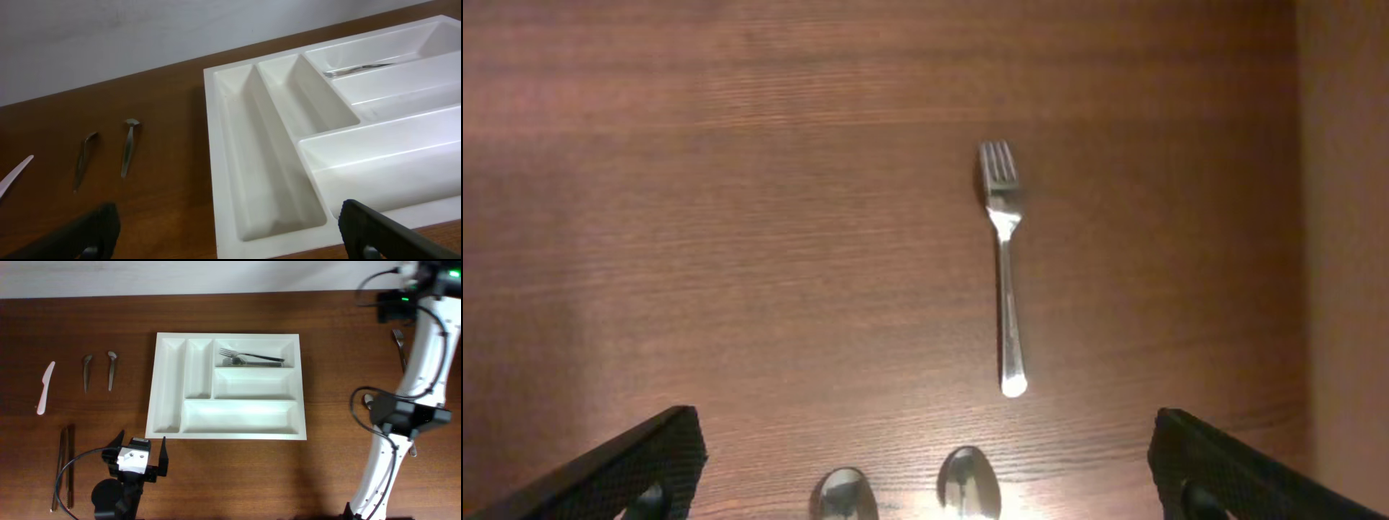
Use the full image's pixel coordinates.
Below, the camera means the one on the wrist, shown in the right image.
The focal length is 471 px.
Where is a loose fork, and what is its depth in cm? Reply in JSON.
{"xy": [1003, 267], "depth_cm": 34.5}
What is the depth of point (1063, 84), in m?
0.354
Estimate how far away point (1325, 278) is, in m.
0.401
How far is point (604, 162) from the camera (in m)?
0.288
